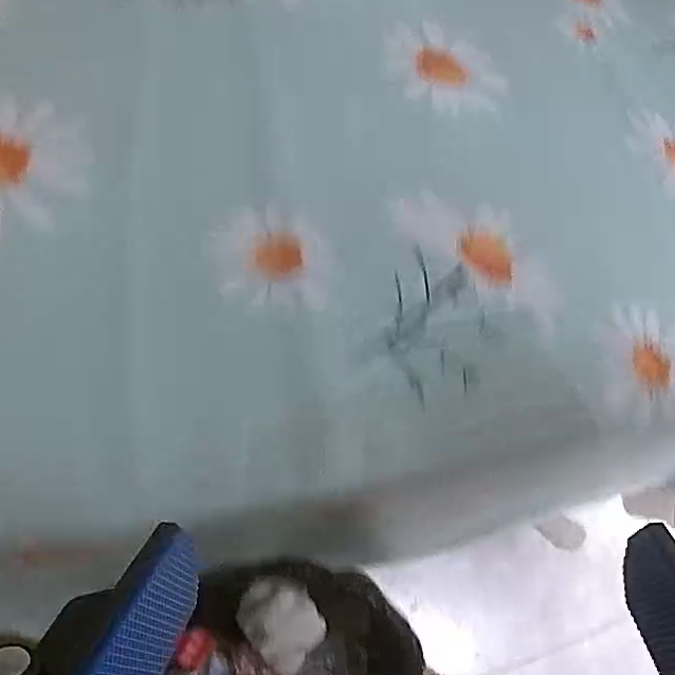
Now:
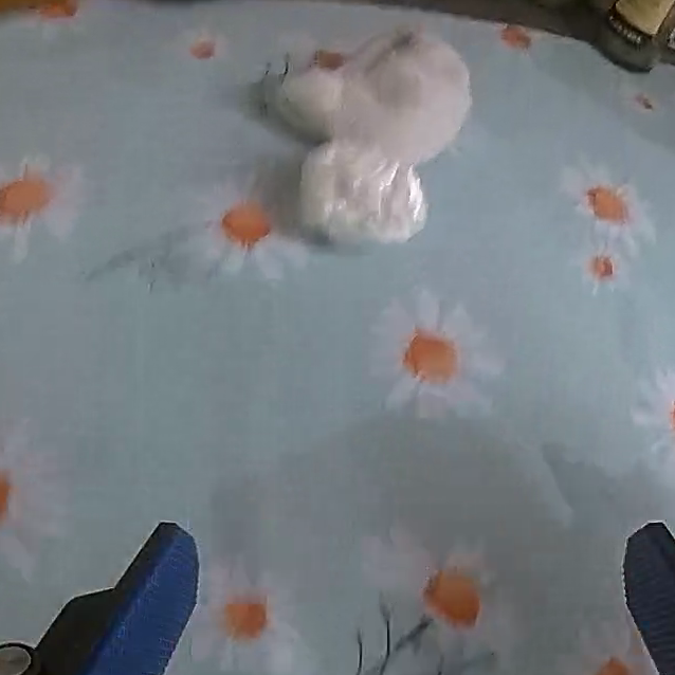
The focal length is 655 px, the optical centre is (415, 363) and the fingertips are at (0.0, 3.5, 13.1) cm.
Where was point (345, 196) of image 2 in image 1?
out of view
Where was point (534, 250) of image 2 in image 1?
[523, 11]
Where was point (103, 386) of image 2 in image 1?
[128, 73]
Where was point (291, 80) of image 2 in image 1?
out of view
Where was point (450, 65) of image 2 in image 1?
out of view
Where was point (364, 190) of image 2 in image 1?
out of view
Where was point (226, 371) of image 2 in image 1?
[251, 64]
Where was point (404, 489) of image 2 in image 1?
[427, 165]
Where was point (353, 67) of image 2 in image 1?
out of view
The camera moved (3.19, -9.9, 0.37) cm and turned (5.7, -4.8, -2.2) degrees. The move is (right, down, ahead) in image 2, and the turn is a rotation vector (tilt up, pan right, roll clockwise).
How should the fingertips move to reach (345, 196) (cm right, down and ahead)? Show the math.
Match in image 1: out of view, so can't triangulate
Depth by eye ≈ 25.9 cm
Right of the camera ≈ -2.8 cm
Down from the camera ≈ -6.8 cm
From the fingertips = (right, down, depth) − fingertips = (-2.8, -6.8, 25.9) − (0.0, 3.5, 13.1) = (-2.8, -10.3, 12.8) cm
If I closed now, would that point be between the fingertips? no
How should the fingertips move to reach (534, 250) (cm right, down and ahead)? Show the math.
Match in image 1: (523, 11)
Lens distortion: too large to triangulate
Depth by eye ≈ 32.1 cm
Right of the camera ≈ 6.0 cm
Down from the camera ≈ -5.7 cm
From the fingertips = (right, down, depth) − fingertips = (6.0, -5.7, 32.1) − (0.0, 3.5, 13.1) = (6.0, -9.2, 19.0) cm
If I closed now, would that point be between the fingertips? no
